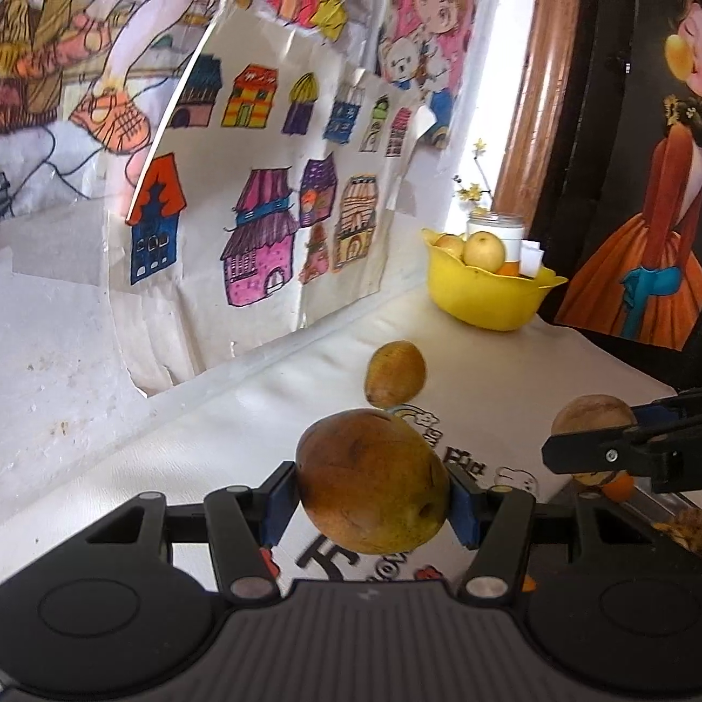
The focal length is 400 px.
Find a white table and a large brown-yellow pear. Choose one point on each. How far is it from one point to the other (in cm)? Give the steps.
White table: pixel (500, 372), depth ≈ 46.7 cm
Large brown-yellow pear: pixel (372, 480), depth ≈ 11.6 cm
Gap across the image ≈ 16.2 cm
Depth gap = 46.7 - 11.6 = 35.1 cm
Total distance = sqrt(gap across the image^2 + depth gap^2) = sqrt(16.2^2 + 35.1^2) = 38.7 cm
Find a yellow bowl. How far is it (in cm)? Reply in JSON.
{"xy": [490, 297], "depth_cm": 50.0}
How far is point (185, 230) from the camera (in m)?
0.23
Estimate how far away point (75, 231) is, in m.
0.17
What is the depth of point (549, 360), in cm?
52.0
